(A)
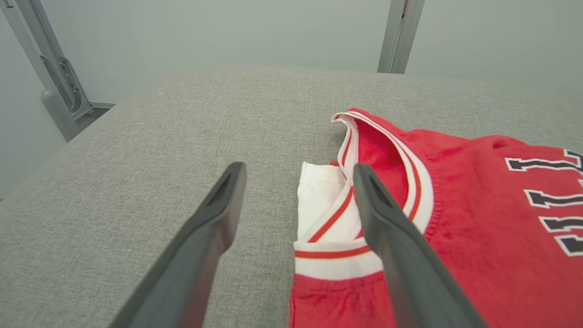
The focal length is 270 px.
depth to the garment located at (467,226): 15.6 cm.
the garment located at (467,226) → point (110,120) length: 37.6 cm.
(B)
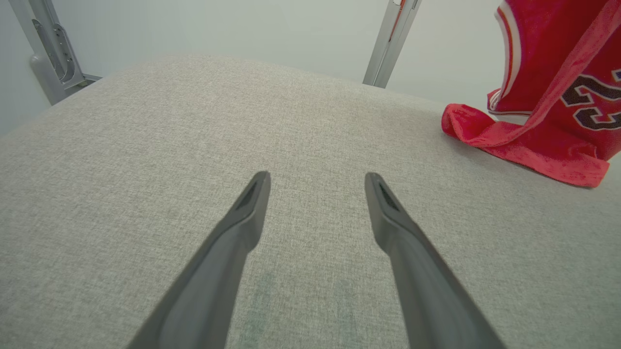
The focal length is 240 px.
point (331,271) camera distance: 15.7 cm.
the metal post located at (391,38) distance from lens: 63.6 cm.
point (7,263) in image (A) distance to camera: 17.6 cm.
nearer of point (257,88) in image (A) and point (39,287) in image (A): Point (39,287) in image (A).
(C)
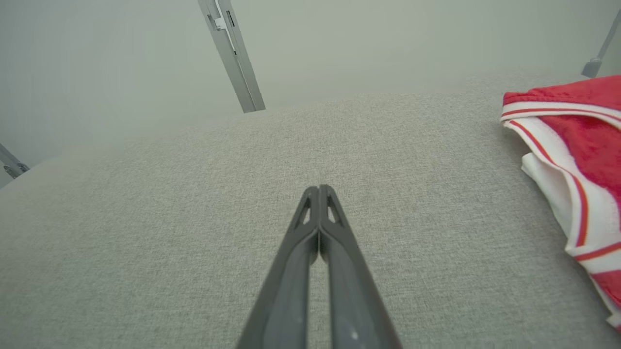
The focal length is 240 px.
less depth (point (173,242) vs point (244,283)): Point (244,283).
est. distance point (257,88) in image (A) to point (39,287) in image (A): 28.8 cm.
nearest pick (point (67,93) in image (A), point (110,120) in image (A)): Point (110,120) in image (A).
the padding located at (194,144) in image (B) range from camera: 21.6 cm.
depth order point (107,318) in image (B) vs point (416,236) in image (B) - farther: Point (107,318) in image (B).
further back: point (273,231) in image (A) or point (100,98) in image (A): Point (100,98) in image (A).
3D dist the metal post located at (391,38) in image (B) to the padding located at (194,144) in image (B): 62.5 cm.
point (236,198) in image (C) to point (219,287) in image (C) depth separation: 6.4 cm.
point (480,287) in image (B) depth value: 16.5 cm.
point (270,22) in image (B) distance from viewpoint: 64.5 cm.
